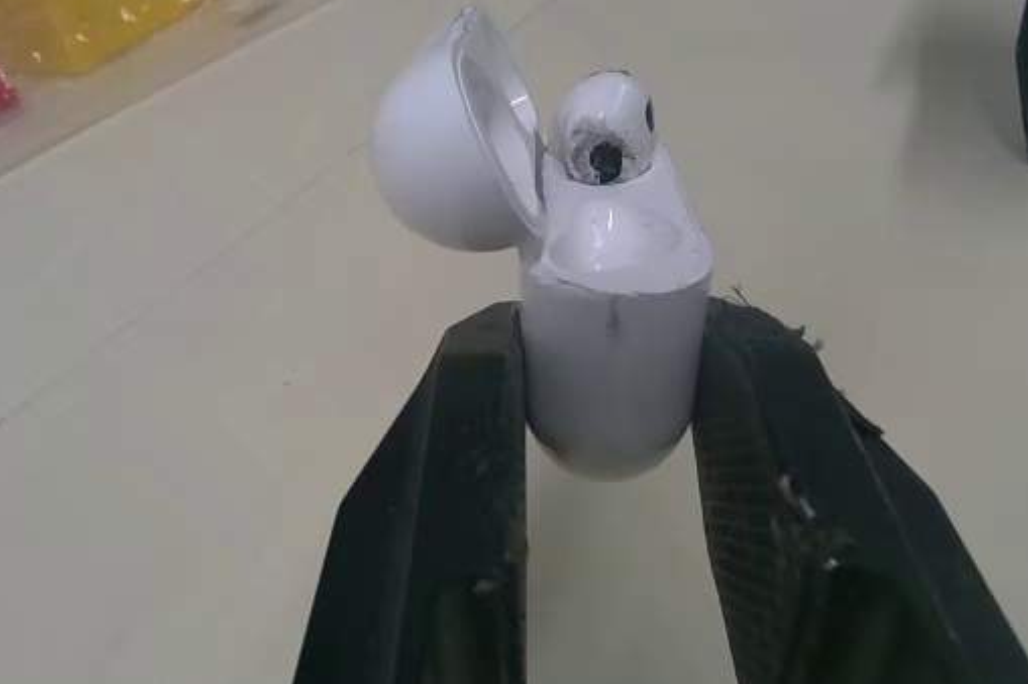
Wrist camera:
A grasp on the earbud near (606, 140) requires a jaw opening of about 11 millimetres.
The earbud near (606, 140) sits 80 millimetres from the camera.
